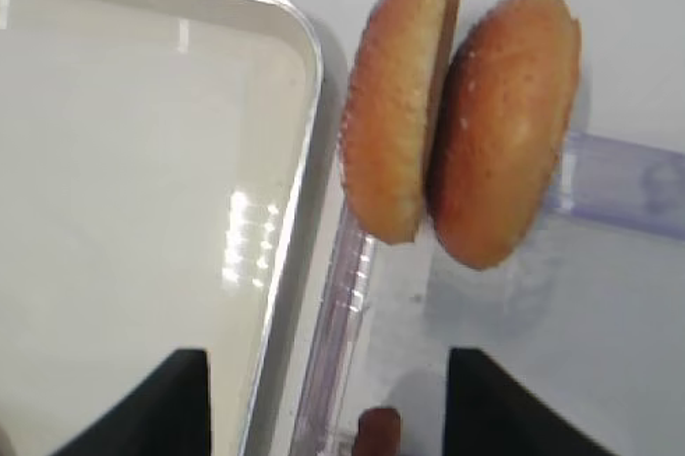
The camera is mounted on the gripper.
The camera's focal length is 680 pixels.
left/right + up/down from the tool axis to the white tray at <96, 127>
In centimetres, please. Use a full sentence.
Answer: Aligning the claw with the white tray at <96, 127> in the end effector's frame takes 10.4 centimetres to the left and 0.7 centimetres up.
Compute the distance along the gripper's forward axis from the finger tips to the white tray at <96, 127>. In centimetres, please. Use a full sentence.
Answer: Along the gripper's pointing direction, the white tray at <96, 127> lies ahead of the fingertips by 20.6 centimetres.
